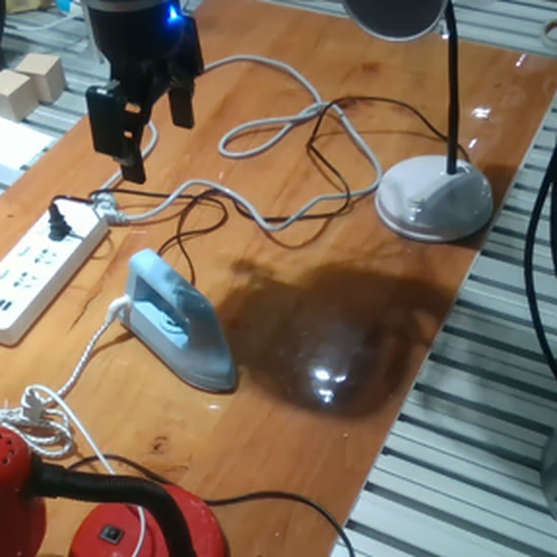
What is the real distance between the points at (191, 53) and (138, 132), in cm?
10.2
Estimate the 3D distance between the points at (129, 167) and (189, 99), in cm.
10.0
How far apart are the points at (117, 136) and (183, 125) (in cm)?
13.0
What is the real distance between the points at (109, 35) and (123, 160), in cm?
11.2
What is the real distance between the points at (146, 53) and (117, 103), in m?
0.05
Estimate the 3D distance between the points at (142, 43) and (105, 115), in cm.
6.6
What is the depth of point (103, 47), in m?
0.73
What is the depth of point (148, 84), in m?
0.76
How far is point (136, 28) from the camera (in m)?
0.71
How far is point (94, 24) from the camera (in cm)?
72.1
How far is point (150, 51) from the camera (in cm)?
72.3
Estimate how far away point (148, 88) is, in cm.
75.7
